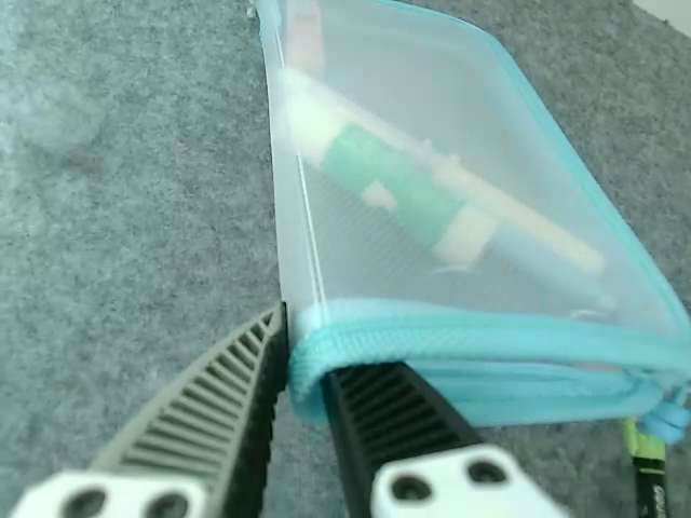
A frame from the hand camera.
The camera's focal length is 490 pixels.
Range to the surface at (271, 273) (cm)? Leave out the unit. 19.6
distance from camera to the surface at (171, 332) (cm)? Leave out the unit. 17.8
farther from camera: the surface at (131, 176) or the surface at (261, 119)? surface at (261, 119)
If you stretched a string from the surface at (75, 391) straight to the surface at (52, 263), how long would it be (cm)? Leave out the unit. 4.5
